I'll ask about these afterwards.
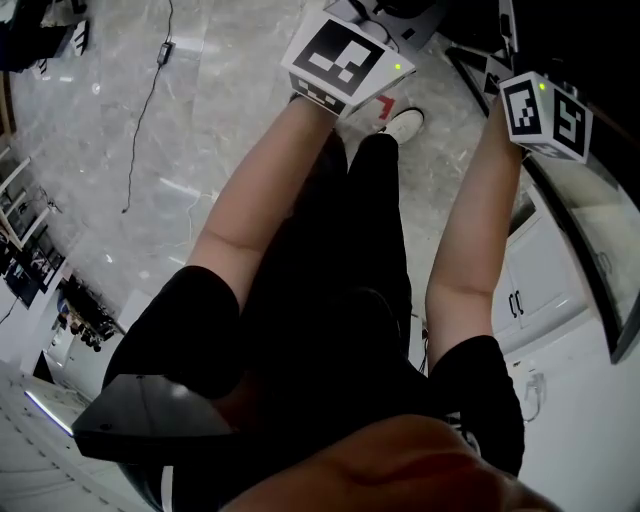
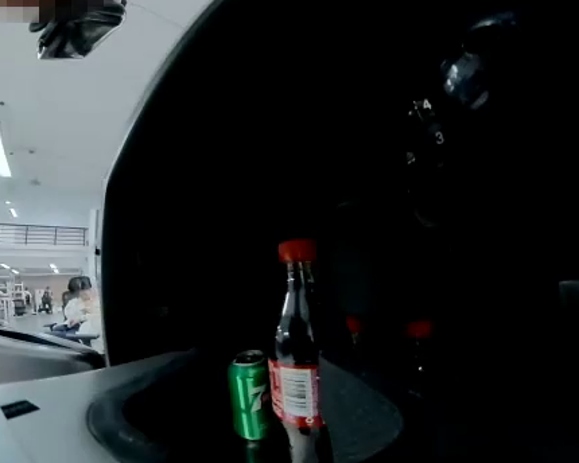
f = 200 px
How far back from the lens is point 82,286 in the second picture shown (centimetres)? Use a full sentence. Relative to the camera, point 82,286 in the second picture shown sits at a depth of 157 cm.
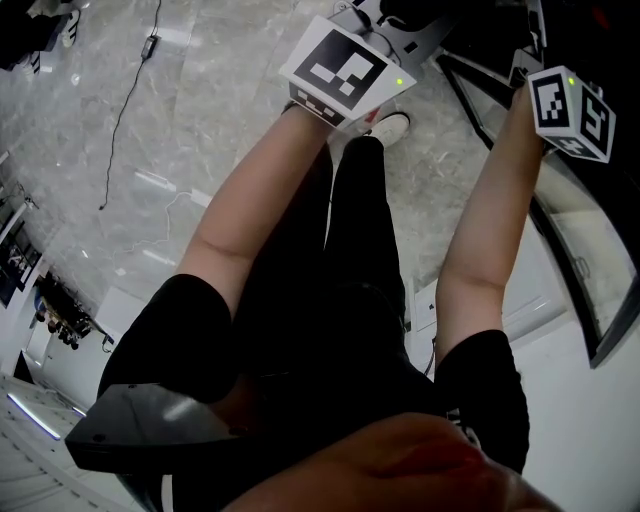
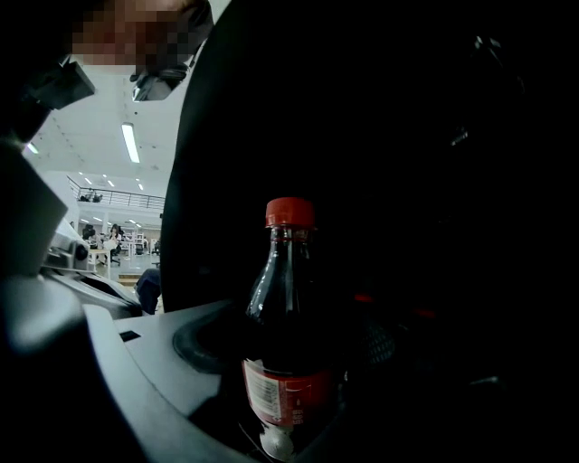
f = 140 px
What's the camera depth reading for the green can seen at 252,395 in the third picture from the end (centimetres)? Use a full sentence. The camera is separated from the green can seen at 252,395 in the third picture from the end by 20 cm.
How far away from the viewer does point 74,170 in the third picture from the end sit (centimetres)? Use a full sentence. Point 74,170 in the third picture from the end sits 201 cm from the camera.
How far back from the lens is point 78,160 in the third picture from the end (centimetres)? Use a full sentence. The camera sees point 78,160 in the third picture from the end at a depth of 191 cm.
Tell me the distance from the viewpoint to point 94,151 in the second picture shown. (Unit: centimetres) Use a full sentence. Point 94,151 in the second picture shown appears at a camera distance of 192 cm.
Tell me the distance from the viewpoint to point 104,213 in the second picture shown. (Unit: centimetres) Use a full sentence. Point 104,213 in the second picture shown lies at roughly 16 cm from the camera.
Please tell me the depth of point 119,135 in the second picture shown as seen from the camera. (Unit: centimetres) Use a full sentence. The distance between the lens and point 119,135 in the second picture shown is 188 cm.
